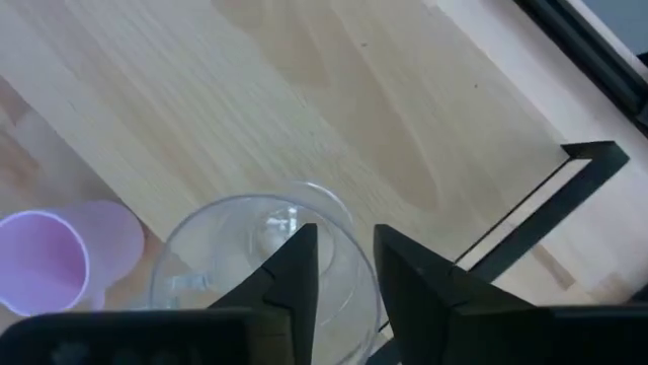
**Question:** What's the z-distance of the surface at (x=455, y=271) from the camera? No need to be exact.
**Answer:** 75 mm.

**Question:** If I'm looking through this camera, how far away is the surface at (x=542, y=302)? No need to be exact.
**Answer:** 326 mm.

**Question:** Which is at a greater distance from the camera, the surface at (x=612, y=225) or the surface at (x=335, y=23)?
**Answer:** The surface at (x=612, y=225).

**Question:** Give the depth of the surface at (x=241, y=23) relative to the camera. No need to be exact.
**Answer:** 178 mm.

**Question:** Can you tell how far the surface at (x=304, y=77) is from the camera? No need to be exact.
**Answer:** 178 mm.

**Question:** Estimate the distance that separates the surface at (x=612, y=225) and the surface at (x=542, y=302). No need to be exact.
**Answer:** 100 mm.

**Question:** Camera distance of the surface at (x=408, y=43)? No need to be exact.
**Answer:** 173 mm.

